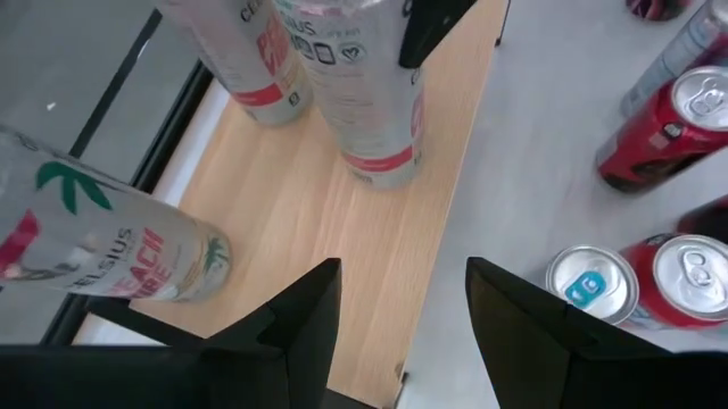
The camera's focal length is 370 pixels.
(1) To place a caption next to the silver lid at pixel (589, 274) inside the gap between the silver lid and the gripper, should it sit to the right or left of the silver lid?
(1) left (2) right
Solution: 1
(2) Dragging the silver lid to the right in the image: away from the centre or toward the centre?
(1) away from the centre (2) toward the centre
Solution: 1
